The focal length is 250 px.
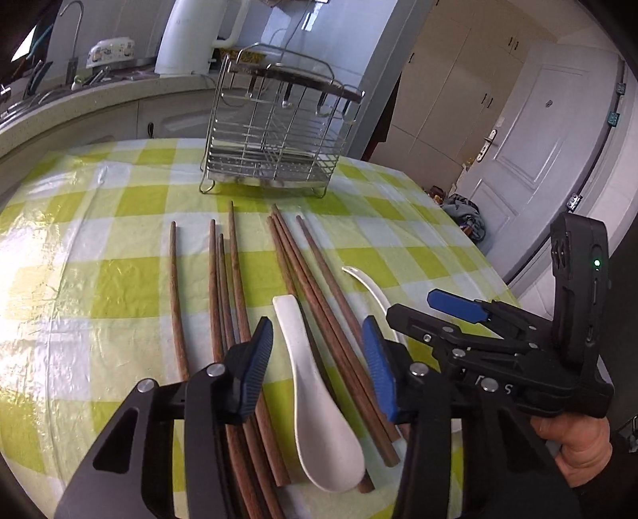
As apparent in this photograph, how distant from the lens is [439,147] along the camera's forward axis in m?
2.011

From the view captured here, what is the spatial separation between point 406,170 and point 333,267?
2.425m

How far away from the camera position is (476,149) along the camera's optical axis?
72.91 inches

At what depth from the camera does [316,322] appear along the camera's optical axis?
0.187m

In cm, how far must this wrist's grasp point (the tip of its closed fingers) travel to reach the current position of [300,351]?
2.9

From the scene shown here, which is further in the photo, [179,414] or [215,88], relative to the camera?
[215,88]

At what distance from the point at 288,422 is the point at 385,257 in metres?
0.211

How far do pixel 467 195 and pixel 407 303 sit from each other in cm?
168.9

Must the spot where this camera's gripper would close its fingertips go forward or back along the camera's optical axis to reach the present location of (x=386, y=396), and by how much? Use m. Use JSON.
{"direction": "back", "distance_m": 0.057}

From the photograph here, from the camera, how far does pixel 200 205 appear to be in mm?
234

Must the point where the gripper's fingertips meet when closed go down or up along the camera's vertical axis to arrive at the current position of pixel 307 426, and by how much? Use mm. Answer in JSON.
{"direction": "down", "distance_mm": 59}

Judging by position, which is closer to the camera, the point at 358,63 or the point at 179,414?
the point at 179,414

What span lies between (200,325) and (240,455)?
8.9cm

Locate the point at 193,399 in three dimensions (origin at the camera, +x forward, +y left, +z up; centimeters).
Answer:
(6.0, 3.8, -4.2)

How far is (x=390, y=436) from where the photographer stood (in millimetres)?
133

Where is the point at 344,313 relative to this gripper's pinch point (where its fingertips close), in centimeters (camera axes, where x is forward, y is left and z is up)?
(7.0, -2.3, -0.8)

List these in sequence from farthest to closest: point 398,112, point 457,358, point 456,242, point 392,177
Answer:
point 398,112, point 392,177, point 456,242, point 457,358

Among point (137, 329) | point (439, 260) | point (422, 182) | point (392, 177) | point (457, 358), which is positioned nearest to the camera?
point (457, 358)

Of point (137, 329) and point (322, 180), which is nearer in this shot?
point (137, 329)

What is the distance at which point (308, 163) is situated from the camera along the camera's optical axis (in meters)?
0.282

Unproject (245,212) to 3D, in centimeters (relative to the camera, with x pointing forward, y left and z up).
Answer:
(25.0, 7.7, 5.3)

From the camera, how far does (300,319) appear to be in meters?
0.167

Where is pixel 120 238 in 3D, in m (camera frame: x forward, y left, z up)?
(0.168, 0.177, 0.021)

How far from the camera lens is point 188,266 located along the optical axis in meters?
0.179

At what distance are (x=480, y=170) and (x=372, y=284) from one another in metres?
1.740

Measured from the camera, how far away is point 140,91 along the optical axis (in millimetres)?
299

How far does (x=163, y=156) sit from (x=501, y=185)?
164.5 cm
